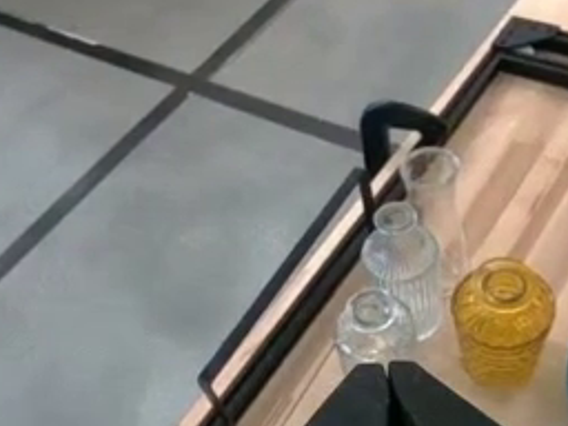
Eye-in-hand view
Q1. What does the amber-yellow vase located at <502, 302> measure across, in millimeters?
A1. 68 millimeters.

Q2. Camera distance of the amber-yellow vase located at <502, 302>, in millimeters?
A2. 490 millimeters.

